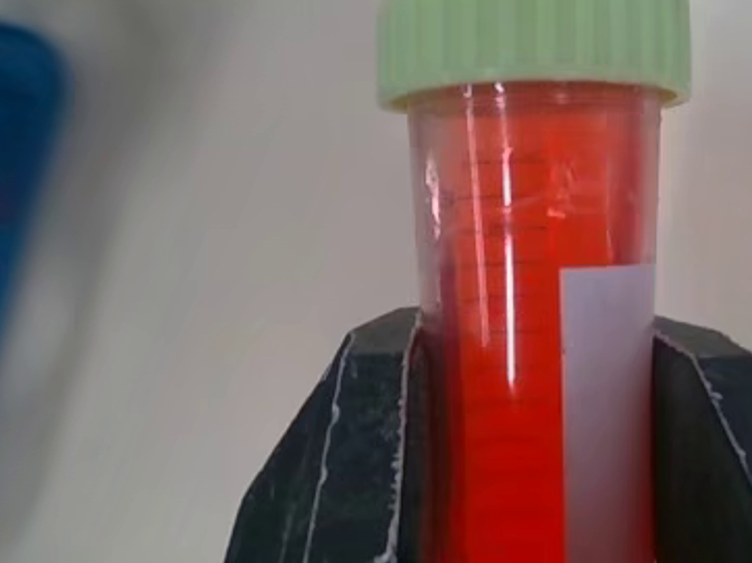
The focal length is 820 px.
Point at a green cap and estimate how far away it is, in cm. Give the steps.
Pixel: (518, 17)
Endpoints: (379, 34), (689, 27)
Apparent span = sqrt((689 - 379)^2 + (34 - 27)^2) = 310 px
Physical span: about 3.2 cm
Distance = focal length * physical span / apparent span = 820 * 3.2 / 310 = 8.5 cm
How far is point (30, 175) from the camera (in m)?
0.175
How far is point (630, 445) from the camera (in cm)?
8.2
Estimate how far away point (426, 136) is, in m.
0.085
